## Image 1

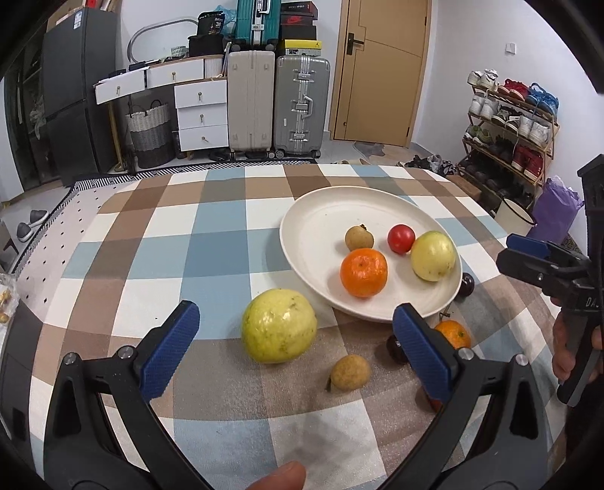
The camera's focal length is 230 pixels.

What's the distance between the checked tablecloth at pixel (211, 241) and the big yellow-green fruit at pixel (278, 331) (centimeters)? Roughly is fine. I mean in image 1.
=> 15 centimetres
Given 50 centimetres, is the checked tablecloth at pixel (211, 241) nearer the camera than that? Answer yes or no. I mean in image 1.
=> Yes
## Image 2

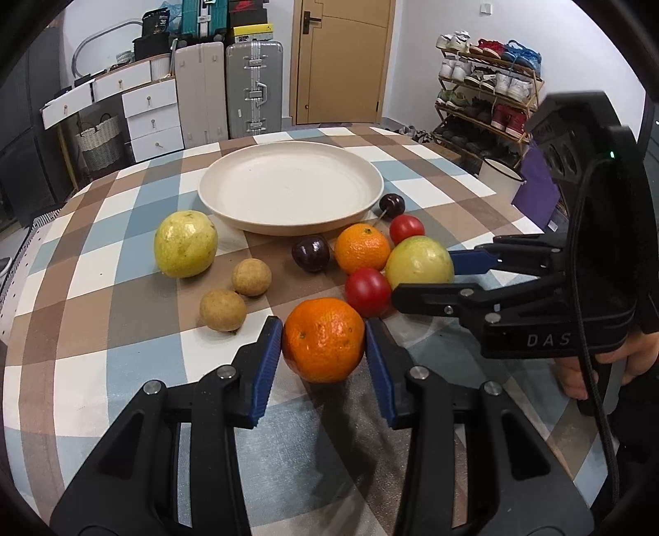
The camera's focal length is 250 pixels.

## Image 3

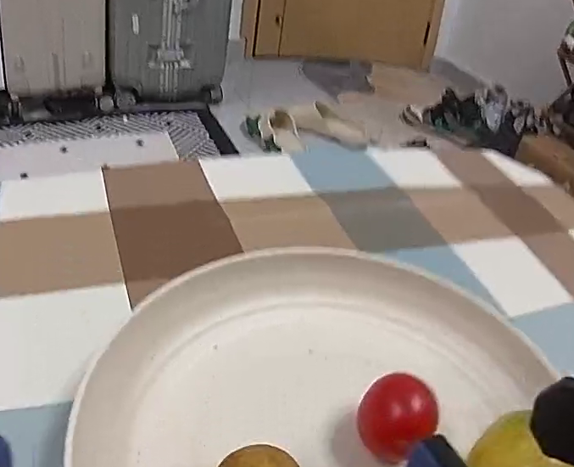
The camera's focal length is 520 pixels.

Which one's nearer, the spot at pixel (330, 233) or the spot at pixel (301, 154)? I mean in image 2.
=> The spot at pixel (330, 233)
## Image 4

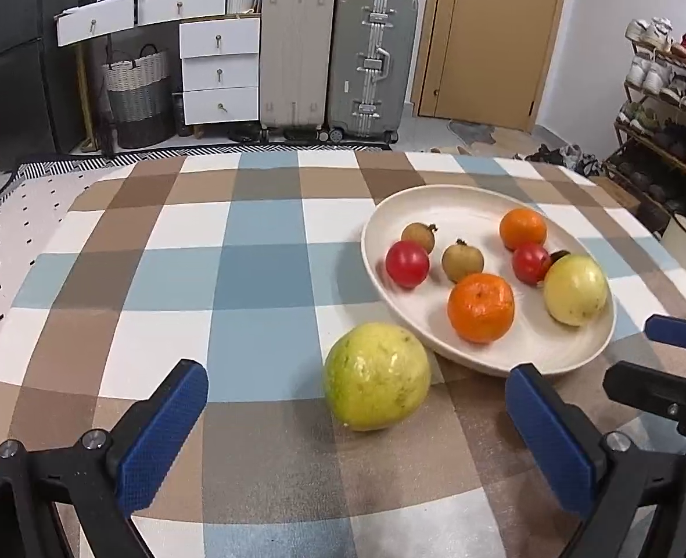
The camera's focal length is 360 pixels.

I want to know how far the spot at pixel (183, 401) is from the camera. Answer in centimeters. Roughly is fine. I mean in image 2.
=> 6 centimetres
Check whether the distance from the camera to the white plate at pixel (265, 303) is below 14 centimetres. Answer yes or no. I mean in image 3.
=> No
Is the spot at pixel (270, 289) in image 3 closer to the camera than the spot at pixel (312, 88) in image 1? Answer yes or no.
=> Yes
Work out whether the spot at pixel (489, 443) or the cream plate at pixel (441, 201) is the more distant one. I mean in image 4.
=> The cream plate at pixel (441, 201)
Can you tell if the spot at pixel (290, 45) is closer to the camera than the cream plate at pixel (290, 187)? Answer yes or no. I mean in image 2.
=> No
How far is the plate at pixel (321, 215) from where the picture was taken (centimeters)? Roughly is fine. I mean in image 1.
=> 28 centimetres
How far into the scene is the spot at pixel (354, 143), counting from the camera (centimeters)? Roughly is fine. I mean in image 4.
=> 153 centimetres
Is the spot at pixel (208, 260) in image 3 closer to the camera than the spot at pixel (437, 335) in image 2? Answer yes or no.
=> No
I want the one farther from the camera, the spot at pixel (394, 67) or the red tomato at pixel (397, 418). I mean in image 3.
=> The spot at pixel (394, 67)
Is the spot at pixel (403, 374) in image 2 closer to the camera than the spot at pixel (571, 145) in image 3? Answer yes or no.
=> Yes
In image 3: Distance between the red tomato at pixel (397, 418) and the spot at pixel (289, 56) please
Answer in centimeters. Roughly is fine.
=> 211 centimetres
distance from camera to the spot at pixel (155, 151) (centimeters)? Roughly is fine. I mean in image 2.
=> 125 centimetres
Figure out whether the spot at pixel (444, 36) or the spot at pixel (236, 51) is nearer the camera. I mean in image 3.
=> The spot at pixel (236, 51)
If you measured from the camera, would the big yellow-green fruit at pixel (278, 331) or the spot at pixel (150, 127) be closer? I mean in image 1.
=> The big yellow-green fruit at pixel (278, 331)
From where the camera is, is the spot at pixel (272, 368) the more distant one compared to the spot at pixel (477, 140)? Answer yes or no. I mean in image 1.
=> No
